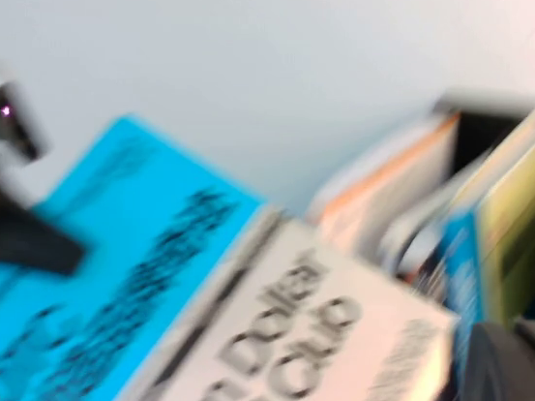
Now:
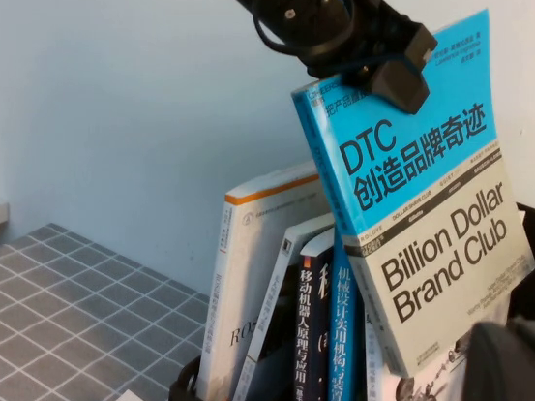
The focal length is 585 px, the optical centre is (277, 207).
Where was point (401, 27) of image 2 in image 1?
moved
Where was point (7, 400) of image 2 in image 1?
out of view
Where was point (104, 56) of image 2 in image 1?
[164, 79]
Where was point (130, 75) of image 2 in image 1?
[192, 92]
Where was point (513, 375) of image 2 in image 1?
on the gripper
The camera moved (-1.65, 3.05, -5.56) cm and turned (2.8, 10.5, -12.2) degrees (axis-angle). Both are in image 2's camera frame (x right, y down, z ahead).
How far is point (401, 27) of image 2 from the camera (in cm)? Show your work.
Match in image 1: it moved, so can't triangulate
Estimated depth ≈ 35.3 cm
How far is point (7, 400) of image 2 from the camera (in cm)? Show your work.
Match in image 1: out of view, so can't triangulate
Estimated depth ≈ 58.3 cm
